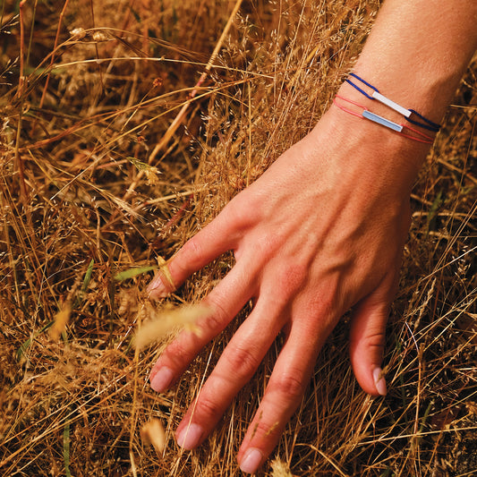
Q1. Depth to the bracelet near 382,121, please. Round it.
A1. approx. 35 cm

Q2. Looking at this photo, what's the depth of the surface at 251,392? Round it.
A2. approx. 37 cm

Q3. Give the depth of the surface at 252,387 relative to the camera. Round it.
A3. approx. 37 cm

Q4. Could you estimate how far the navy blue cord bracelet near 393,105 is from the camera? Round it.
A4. approx. 35 cm

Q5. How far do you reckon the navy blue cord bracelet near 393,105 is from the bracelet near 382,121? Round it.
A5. approx. 1 cm

